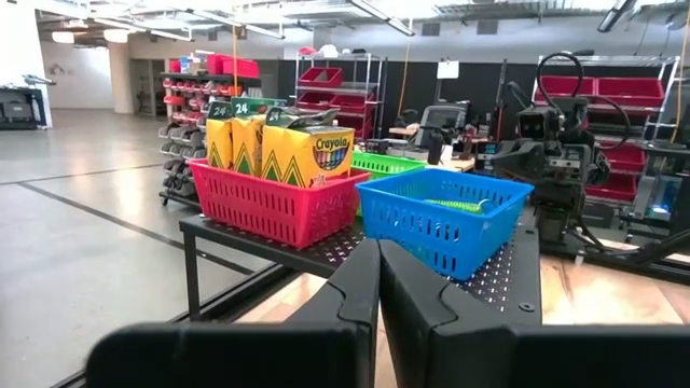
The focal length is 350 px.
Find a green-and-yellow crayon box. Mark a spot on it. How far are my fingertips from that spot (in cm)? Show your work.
Where the fingertips would meet: pixel (380, 258), depth ≈ 11.0 cm
Green-and-yellow crayon box: pixel (305, 154), depth ≈ 28.1 cm
Forward = object depth - fingertip depth = 28.1 - 11.0 = 17.1 cm
Right of the fingertips ≈ -4.4 cm
Down from the fingertips ≈ -5.3 cm
Total distance = sqrt(forward^2 + right^2 + down^2) = sqrt(17.1^2 + (-4.4)^2 + (-5.3)^2) = 18.4 cm
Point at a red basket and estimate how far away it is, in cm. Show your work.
Position in the image: (619, 188)
Edges: (609, 199), (613, 172)
Apparent size = sqrt((613 - 609)^2 + (199 - 172)^2) = 27 px
True size ≈ 27.5 cm
Depth = focal length * true size / apparent size = 350 * 27.5 / 27 = 356.5 cm
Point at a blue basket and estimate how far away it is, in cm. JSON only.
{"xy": [454, 237], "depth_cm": 25.4}
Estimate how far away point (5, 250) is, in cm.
230.4
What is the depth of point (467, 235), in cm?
24.7
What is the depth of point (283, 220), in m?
0.292
